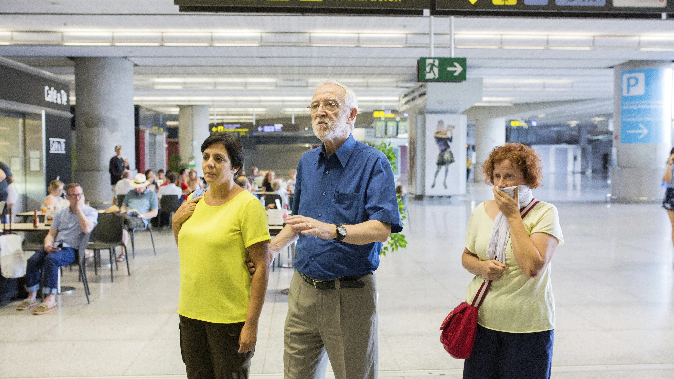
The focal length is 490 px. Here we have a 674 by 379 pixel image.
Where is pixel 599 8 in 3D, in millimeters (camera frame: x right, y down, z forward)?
(2017, -1391, 3774)

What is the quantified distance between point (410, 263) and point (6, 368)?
482 centimetres

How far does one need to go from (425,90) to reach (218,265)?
1446 centimetres

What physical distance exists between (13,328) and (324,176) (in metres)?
3.65

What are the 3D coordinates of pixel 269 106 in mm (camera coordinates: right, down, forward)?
(-3559, -4417, 26086)

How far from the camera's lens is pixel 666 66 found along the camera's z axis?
14.5 m

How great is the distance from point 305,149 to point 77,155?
25.3 m

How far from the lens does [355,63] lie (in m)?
14.5

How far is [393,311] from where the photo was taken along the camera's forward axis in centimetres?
459

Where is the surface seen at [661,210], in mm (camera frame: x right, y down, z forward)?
(8551, 562, 12933)

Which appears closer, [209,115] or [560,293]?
[560,293]

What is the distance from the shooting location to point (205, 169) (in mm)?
2068

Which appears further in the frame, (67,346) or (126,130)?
(126,130)

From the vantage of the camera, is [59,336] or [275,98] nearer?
[59,336]

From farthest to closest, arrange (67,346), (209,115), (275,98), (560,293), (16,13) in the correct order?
(209,115)
(275,98)
(16,13)
(560,293)
(67,346)

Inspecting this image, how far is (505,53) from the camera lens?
13.1 metres

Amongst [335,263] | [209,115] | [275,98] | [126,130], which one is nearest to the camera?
[335,263]

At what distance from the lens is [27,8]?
30.3 feet

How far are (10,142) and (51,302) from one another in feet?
24.2

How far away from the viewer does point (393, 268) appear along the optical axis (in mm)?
6502

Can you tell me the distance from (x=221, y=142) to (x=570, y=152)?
155ft

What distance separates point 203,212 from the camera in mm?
2085

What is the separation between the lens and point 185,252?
2.05 meters
